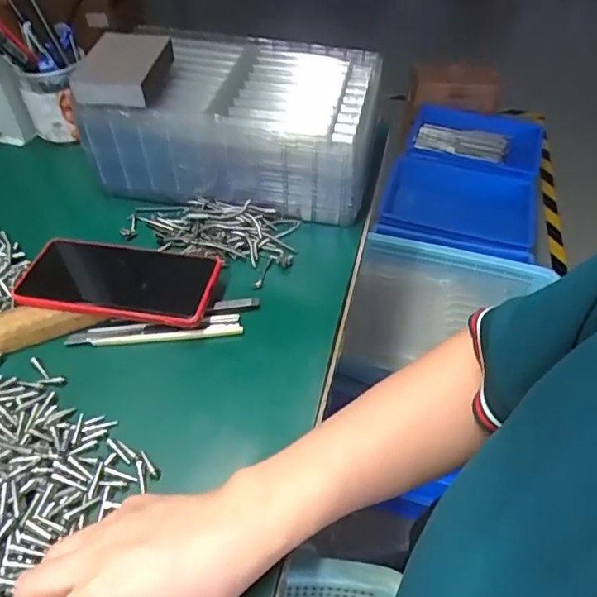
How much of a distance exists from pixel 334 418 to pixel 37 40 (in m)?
0.513

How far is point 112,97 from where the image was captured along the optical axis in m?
0.465

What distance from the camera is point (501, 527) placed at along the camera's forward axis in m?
0.199

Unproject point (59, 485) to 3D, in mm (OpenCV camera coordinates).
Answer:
(-156, 122, 344)

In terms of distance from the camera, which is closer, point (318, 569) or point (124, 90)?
point (318, 569)

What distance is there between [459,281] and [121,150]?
0.564 meters

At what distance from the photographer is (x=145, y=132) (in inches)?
18.95

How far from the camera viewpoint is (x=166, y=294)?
2.594 feet

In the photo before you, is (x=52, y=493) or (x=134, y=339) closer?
(x=52, y=493)

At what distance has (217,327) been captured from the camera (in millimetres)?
440

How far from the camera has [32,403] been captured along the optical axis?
38.8 centimetres

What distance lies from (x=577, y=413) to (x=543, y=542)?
0.165ft

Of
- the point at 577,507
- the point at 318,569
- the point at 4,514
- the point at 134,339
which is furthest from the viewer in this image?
the point at 134,339

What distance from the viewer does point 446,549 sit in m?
0.214

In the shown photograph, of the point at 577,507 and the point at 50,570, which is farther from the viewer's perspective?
the point at 50,570

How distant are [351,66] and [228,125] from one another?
0.528ft

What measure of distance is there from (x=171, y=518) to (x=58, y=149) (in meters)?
0.487

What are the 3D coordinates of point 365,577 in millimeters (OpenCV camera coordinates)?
(49, 206, 390)

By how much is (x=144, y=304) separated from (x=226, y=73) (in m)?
0.397

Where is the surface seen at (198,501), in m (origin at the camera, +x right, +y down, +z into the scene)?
(-0.057, 0.114, 0.297)

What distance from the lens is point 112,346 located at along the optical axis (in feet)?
1.413

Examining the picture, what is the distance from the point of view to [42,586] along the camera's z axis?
268 mm

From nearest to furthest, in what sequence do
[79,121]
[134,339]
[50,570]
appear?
[50,570] → [134,339] → [79,121]
